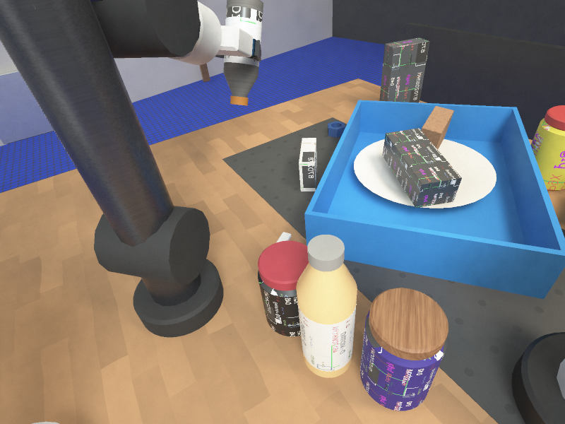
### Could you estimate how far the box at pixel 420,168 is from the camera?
roughly 20.5 inches

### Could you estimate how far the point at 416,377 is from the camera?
roughly 11.1 inches

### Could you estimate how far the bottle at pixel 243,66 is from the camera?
roughly 21.1 inches

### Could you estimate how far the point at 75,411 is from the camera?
roughly 14.2 inches

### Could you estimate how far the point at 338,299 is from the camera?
roughly 11.2 inches

